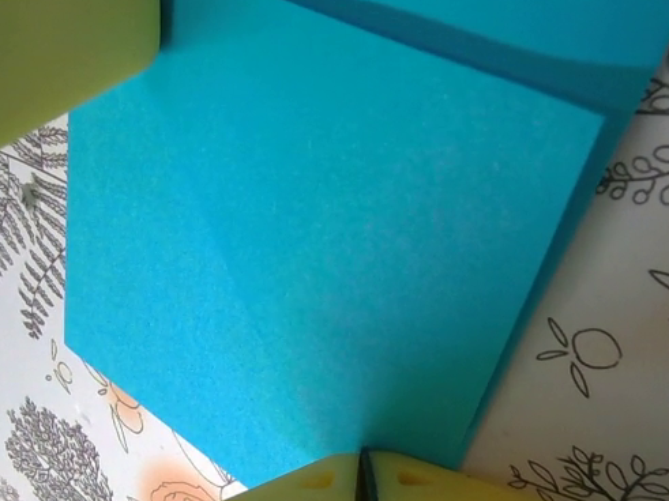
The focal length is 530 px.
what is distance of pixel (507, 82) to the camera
6.1 centimetres
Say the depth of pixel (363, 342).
8.2 centimetres
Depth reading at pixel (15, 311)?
14.5 centimetres
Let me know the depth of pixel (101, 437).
14.1 centimetres
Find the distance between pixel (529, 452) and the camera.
7.4 centimetres
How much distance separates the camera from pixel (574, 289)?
6.4 centimetres
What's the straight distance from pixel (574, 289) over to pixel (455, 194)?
1.9 centimetres
